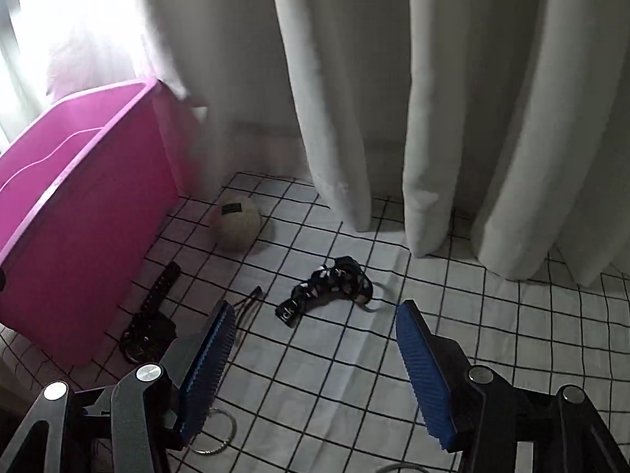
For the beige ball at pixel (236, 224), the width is 5.7cm.
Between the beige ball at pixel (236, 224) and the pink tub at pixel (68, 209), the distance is 19.5cm.
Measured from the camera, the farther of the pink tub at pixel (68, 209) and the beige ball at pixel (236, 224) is the beige ball.
